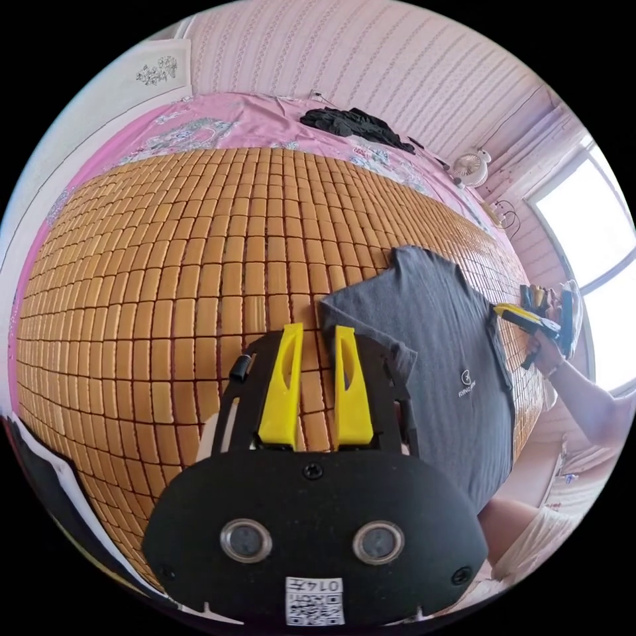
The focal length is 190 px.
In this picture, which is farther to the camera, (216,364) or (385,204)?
(385,204)

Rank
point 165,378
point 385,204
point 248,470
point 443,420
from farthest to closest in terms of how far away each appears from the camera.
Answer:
point 385,204 > point 443,420 > point 165,378 > point 248,470

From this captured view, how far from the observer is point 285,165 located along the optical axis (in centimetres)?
30.6

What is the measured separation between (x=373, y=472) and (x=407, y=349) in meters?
0.216

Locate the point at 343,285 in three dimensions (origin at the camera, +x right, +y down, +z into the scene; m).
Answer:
(0.031, -0.052, 0.243)

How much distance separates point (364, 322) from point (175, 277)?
0.786 ft

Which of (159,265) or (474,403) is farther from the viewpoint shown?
(474,403)

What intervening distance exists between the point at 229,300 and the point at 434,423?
32.3cm

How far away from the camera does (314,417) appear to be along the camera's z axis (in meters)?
0.183

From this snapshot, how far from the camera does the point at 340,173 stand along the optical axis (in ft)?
1.135

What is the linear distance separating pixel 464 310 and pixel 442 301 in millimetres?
86

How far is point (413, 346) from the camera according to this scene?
247mm

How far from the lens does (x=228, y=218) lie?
0.740 feet

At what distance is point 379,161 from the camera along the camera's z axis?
1.593 feet

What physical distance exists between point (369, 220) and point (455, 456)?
455 millimetres

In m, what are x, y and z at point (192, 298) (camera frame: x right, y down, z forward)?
(-0.145, -0.030, 0.182)

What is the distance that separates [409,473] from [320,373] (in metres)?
0.160

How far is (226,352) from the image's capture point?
17.7 centimetres

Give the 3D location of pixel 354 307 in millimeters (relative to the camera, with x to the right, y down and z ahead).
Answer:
(44, -22, 230)

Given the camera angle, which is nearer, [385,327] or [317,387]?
[317,387]

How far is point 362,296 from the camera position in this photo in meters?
0.239

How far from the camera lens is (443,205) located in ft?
1.727

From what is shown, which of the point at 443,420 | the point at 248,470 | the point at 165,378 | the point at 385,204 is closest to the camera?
the point at 248,470
